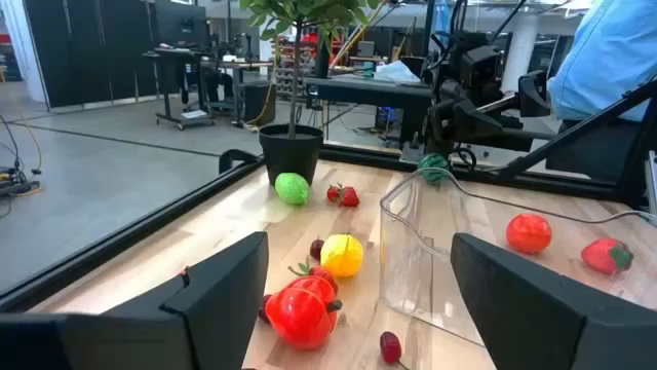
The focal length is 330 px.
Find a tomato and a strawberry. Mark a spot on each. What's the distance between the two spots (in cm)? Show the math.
Tomato: pixel (528, 229), depth ≈ 45.9 cm
Strawberry: pixel (608, 256), depth ≈ 41.8 cm
Gap across the image ≈ 8.4 cm
Depth gap = 45.9 - 41.8 = 4.1 cm
Total distance = √(gap across the image² + depth gap²) = √(8.4² + 4.1²) = 9.3 cm
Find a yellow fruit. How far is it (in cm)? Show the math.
Location: (343, 248)
Edges: (320, 255), (362, 255)
Apparent span = 362 - 320 = 42 px
Physical span ≈ 4.8 cm
Distance from the camera = focal length × physical span / apparent span = 330 × 4.8 / 42 = 37.7 cm
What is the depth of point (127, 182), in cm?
250.3
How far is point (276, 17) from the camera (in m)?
0.52
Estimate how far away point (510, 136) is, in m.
0.90
